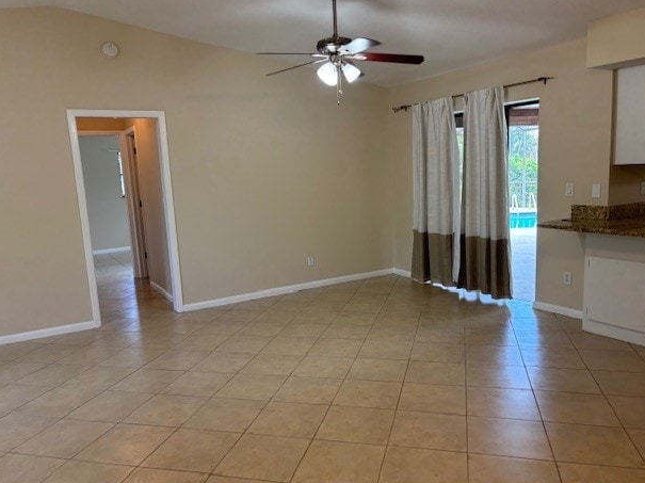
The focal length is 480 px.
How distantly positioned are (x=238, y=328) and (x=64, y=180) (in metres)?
2.08

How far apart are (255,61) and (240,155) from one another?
1012 mm

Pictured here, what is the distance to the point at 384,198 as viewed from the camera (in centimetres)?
626

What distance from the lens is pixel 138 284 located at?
257 inches

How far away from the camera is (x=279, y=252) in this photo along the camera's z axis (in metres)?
5.56

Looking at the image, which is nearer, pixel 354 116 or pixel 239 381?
pixel 239 381

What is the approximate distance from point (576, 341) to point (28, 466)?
3760 millimetres

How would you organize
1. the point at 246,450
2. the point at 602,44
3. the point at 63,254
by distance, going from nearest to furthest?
the point at 246,450 → the point at 602,44 → the point at 63,254

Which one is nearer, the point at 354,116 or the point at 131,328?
the point at 131,328

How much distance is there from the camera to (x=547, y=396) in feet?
9.52

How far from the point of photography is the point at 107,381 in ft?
11.2

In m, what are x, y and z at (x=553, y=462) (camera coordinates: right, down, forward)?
(1.10, 1.05, 2.27)

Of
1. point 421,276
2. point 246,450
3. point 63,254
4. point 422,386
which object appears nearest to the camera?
point 246,450

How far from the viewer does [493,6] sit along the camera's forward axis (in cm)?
351

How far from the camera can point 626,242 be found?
365 cm

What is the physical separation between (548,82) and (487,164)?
89 centimetres

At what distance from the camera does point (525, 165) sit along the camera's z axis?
5591 mm

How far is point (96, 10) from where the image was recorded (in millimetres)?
4150

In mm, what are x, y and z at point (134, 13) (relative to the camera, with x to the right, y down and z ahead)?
(-1631, -1982, 4143)

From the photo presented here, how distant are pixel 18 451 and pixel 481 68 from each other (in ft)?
16.2

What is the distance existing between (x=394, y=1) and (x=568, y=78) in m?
1.73

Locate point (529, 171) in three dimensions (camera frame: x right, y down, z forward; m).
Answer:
(2.43, -0.83, 5.62)

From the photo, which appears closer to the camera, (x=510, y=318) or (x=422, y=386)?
(x=422, y=386)
